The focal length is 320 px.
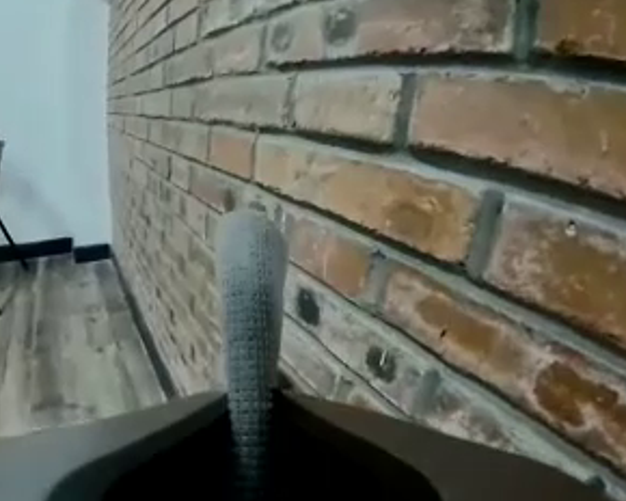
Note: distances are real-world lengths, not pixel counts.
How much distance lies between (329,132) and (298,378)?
244 mm

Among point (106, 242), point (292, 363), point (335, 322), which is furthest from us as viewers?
point (106, 242)

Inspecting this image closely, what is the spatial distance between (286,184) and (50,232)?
5.578 ft

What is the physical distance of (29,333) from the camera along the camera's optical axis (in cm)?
90.2

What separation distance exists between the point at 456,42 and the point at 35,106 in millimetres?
1745

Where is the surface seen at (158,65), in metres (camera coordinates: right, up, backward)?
(-0.314, 0.390, -0.569)

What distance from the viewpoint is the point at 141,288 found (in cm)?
97.7

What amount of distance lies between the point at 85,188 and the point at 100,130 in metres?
0.308

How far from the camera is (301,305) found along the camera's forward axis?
310 mm

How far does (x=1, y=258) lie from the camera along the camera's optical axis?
1.238 m

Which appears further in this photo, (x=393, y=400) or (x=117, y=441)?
(x=393, y=400)

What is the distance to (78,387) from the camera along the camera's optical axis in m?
0.774

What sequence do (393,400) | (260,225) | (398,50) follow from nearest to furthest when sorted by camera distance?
1. (260,225)
2. (398,50)
3. (393,400)

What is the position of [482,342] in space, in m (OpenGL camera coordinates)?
(0.100, -0.053, -0.181)

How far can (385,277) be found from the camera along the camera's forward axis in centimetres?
23.1

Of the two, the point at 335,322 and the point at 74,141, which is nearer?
the point at 335,322

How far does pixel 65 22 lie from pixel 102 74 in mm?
313

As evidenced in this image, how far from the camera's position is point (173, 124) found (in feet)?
1.729

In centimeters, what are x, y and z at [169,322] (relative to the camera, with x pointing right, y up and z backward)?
(-34.9, -18.2, -73.8)

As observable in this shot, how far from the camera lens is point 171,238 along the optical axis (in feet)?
2.030

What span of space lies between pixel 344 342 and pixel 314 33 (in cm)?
26.0

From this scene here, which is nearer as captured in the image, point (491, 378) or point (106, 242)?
point (491, 378)

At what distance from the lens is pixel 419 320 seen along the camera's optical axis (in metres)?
0.213
